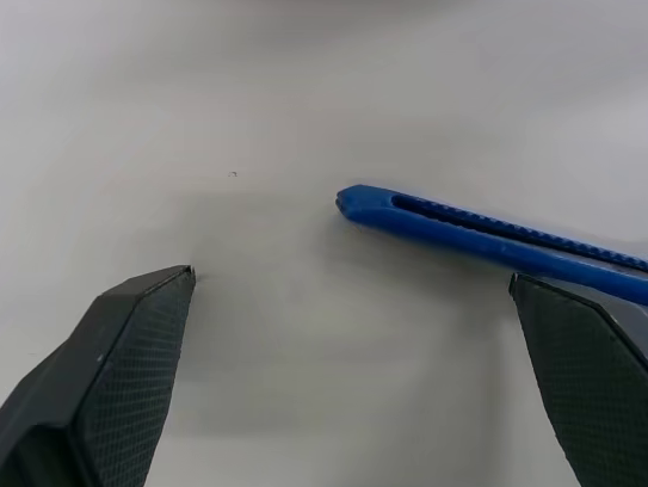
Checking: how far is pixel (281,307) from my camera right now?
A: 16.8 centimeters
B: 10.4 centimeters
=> B
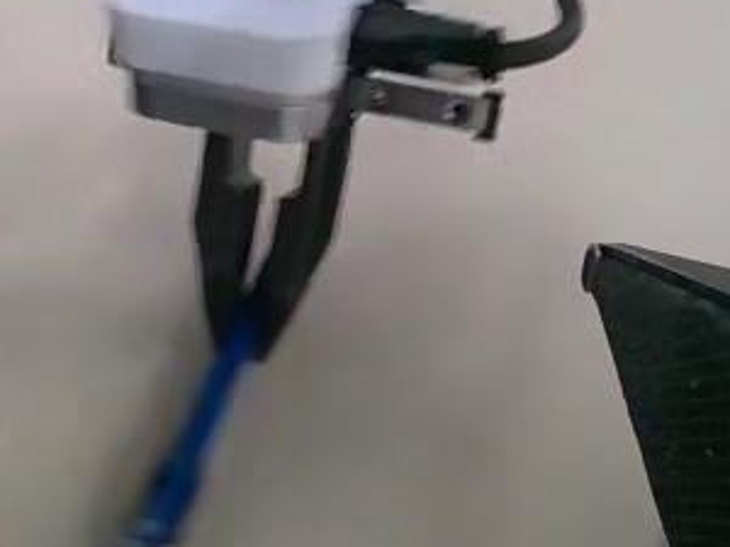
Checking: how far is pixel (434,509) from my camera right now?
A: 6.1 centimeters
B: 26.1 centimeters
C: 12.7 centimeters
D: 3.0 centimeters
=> B
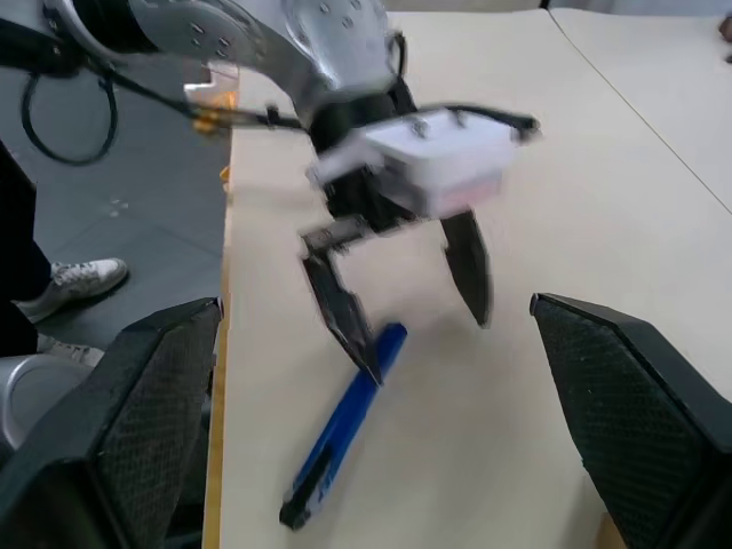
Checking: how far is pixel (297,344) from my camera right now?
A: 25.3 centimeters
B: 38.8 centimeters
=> A
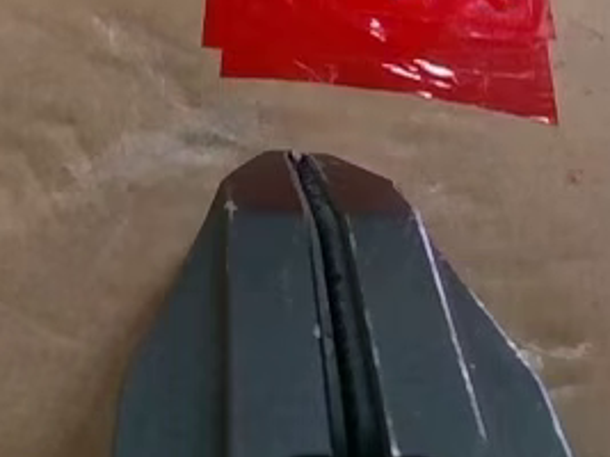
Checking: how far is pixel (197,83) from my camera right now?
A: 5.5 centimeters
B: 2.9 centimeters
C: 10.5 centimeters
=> C
